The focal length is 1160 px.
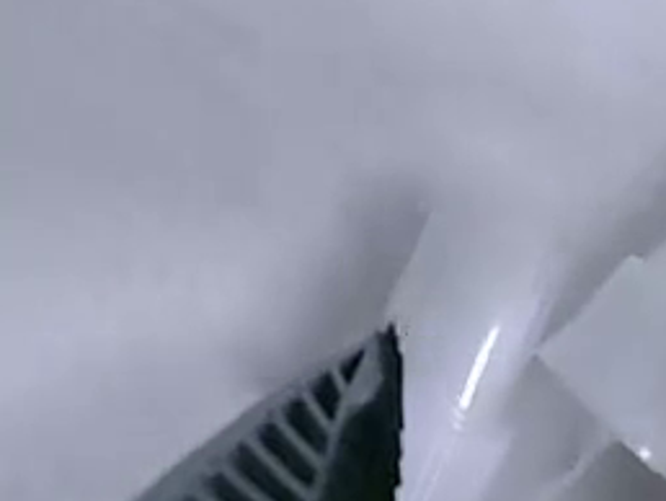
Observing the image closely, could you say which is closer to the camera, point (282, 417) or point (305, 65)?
point (282, 417)

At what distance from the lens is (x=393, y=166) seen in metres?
0.143

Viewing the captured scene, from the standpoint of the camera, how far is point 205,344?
0.149 meters

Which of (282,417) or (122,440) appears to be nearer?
(282,417)

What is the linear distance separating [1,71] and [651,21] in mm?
78

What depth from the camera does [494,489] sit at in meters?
0.146

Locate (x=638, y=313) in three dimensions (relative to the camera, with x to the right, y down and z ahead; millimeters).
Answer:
(37, 8, 140)

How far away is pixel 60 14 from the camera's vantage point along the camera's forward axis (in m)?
0.141

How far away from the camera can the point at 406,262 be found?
146 mm

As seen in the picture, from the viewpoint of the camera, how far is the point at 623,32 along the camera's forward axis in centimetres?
13.8

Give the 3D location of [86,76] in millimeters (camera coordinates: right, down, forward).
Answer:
(-29, -21, 142)

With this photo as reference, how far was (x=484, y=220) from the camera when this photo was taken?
0.473 feet

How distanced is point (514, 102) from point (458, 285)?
0.024 m

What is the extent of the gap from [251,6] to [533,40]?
0.034 metres

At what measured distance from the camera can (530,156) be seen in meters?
0.142

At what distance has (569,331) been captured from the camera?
0.141 m

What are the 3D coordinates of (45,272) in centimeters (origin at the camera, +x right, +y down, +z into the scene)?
(-3.4, 0.2, 14.8)

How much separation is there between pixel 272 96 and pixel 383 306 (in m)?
0.029

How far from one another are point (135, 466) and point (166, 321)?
1.9 cm
